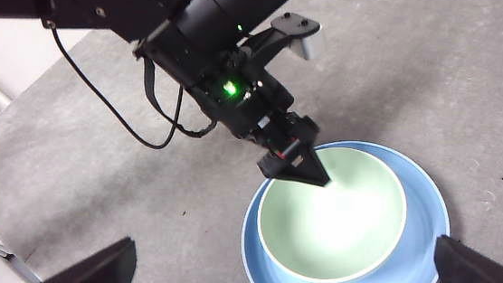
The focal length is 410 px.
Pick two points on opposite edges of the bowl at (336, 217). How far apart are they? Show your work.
Physical size ≈ 13.7 cm
Edge pixels: (272, 259), (397, 176)
Size in the image = √((397 - 272)² + (259 - 176)²) = 150 px
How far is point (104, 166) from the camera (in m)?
0.573
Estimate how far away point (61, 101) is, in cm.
70.2
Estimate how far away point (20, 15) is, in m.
0.256
